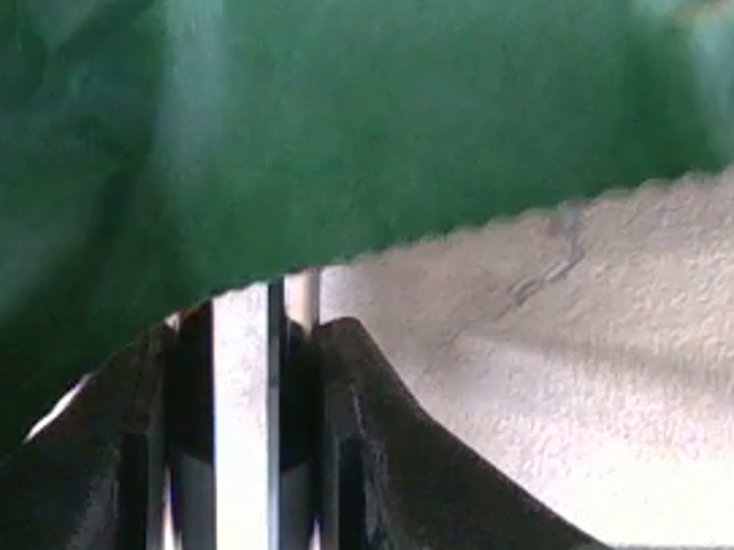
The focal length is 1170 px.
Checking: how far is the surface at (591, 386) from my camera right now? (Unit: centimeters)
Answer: about 15.6 cm
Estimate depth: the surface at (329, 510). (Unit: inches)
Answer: about 4.3 in
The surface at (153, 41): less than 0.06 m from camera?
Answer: no
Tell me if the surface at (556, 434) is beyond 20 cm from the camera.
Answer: no
